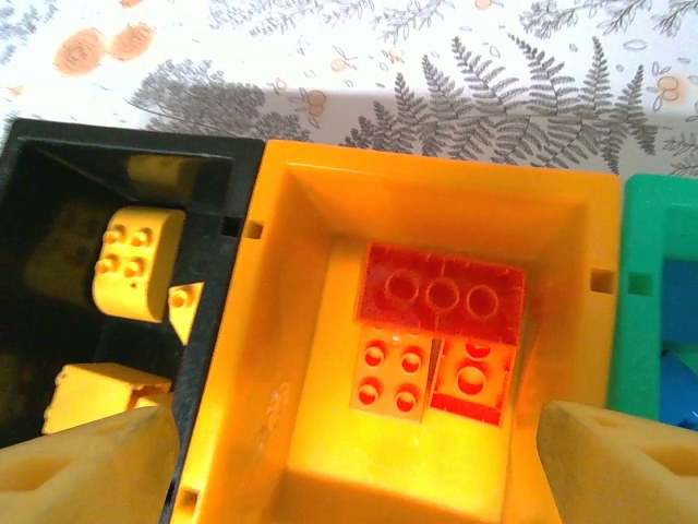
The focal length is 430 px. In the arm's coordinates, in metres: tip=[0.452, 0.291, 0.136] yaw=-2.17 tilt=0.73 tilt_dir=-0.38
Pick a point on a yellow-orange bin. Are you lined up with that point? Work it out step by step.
Yellow-orange bin: at (286, 329)
Spot straight below the gripper: (397, 402)
Gap right in the picture ~ -0.042 m
Gap up in the picture ~ 0.029 m
Picture right, in the arm's axes = (cos(yaw), sin(yaw)) = (cos(-2.17), sin(-2.17)) = (-0.564, -0.826)
Picture up, in the arm's axes = (-sin(yaw), cos(yaw)) = (0.826, -0.564)
Move = gap right * picture right + gap up * picture up = -0.042 * (-0.564, -0.826) + 0.029 * (0.826, -0.564) = (0.048, 0.018) m
Goal = tip + move = (0.452, 0.291) + (0.048, 0.018) = (0.500, 0.309) m
Length of the move = sqrt(0.048**2 + 0.018**2) = 0.051 m
Lined up (within 0.02 m)? 0.051 >= 0.02, so no
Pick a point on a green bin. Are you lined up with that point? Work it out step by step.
Green bin: at (646, 296)
Spot straight below the gripper: (397, 402)
Gap right in the picture ~ 0.078 m
Gap up in the picture ~ 0.031 m
Picture right, in the arm's axes = (cos(yaw), sin(yaw)) = (cos(-2.17), sin(-2.17)) = (-0.564, -0.826)
Picture up, in the arm's axes = (-sin(yaw), cos(yaw)) = (0.826, -0.564)
Move = gap right * picture right + gap up * picture up = 0.078 * (-0.564, -0.826) + 0.031 * (0.826, -0.564) = (-0.018, -0.082) m
Goal = tip + move = (0.452, 0.291) + (-0.018, -0.082) = (0.434, 0.209) m
Length of the move = sqrt((-0.018)**2 + (-0.082)**2) = 0.084 m
Lined up (within 0.02 m)? 0.084 >= 0.02, so no
